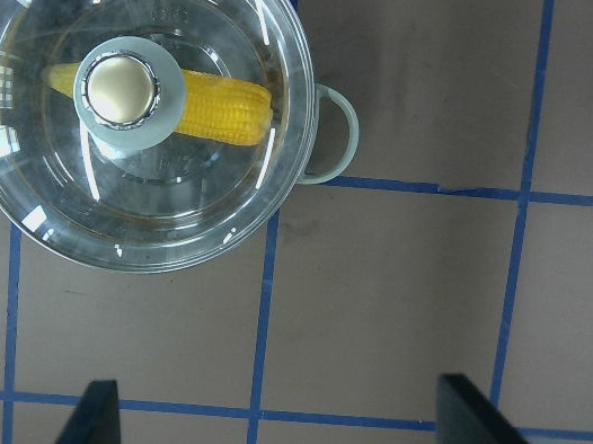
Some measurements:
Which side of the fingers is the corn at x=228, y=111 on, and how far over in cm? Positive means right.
-1.8

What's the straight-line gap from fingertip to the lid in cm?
18.2

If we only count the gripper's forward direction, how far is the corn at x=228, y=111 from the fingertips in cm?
24.1

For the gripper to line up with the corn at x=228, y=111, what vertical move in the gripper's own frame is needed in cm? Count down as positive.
-10.0

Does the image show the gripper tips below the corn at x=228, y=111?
yes

